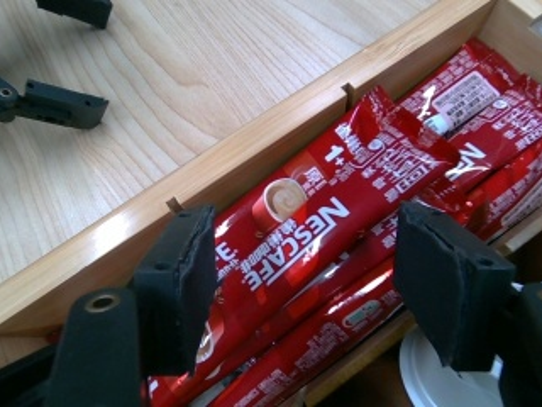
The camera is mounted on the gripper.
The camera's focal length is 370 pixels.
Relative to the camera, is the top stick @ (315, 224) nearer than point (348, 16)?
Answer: Yep.
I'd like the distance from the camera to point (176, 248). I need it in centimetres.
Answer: 8 centimetres.
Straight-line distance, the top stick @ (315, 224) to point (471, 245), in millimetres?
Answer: It comes to 51 millimetres.
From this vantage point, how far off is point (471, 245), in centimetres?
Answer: That's 7 centimetres.
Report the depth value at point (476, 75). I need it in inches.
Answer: Close to 6 inches.
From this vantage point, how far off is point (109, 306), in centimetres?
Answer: It's 7 centimetres away.
